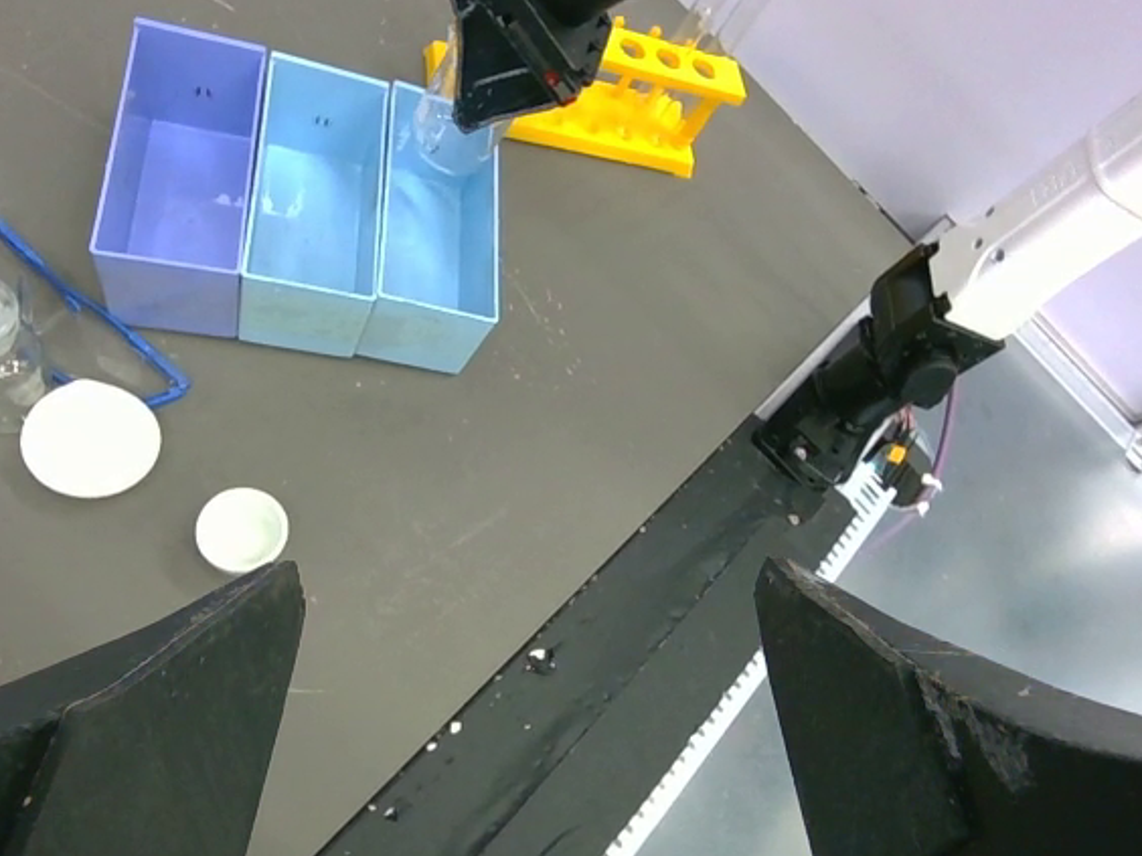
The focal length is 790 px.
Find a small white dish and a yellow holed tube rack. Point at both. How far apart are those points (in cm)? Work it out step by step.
Small white dish: at (241, 527), depth ≈ 42.0 cm
Yellow holed tube rack: at (657, 92), depth ≈ 62.7 cm
Difference in the image plane ≈ 42.2 cm
Depth difference = 62.7 - 42.0 = 20.7 cm
Straight-line distance = √(difference in the image plane² + depth difference²) = √(42.2² + 20.7²) = 47.0 cm
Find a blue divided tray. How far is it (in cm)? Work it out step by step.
Pixel: (314, 213)
Edge pixels: (300, 349), (333, 70)
Apparent span = √((333 - 300)² + (349 - 70)²) = 281 px
Real span ≈ 18.1 cm
Depth = focal length × real span / apparent span = 790 × 18.1 / 281 = 50.9 cm
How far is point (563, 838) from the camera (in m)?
0.441
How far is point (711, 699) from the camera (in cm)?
50.6
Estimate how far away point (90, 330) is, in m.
0.458
